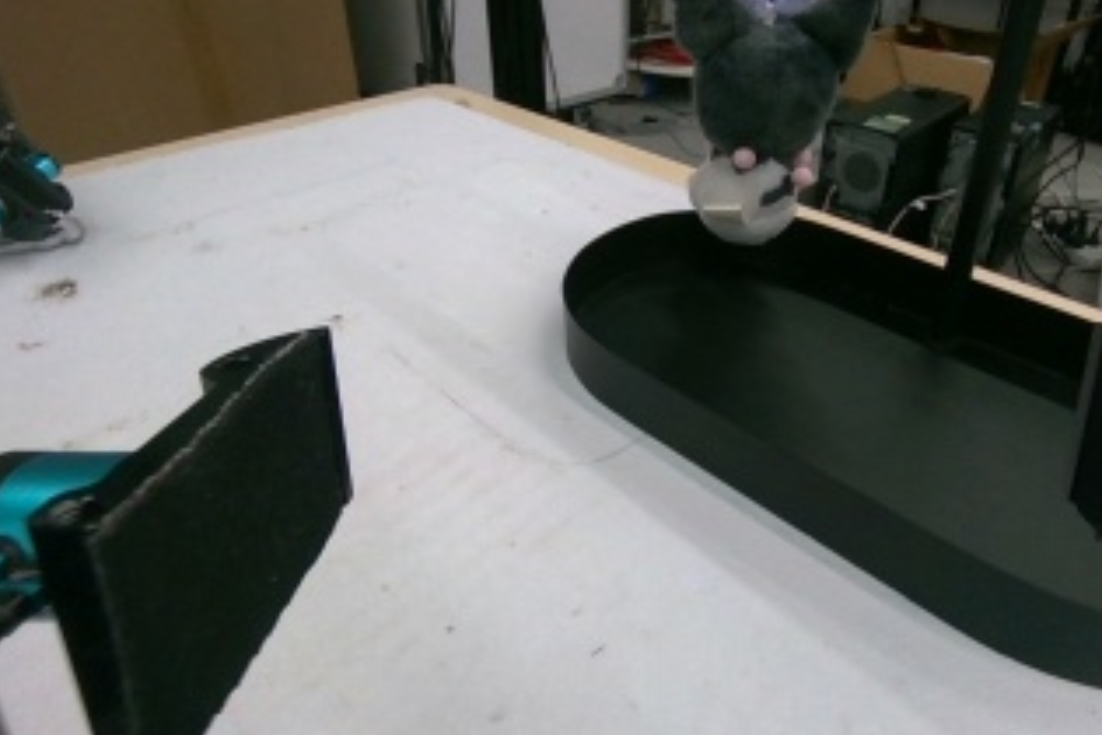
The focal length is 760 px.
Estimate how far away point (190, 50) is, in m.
1.794
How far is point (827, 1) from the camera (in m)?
0.321
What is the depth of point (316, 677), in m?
0.212
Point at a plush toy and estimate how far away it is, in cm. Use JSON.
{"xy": [774, 57], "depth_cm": 31.6}
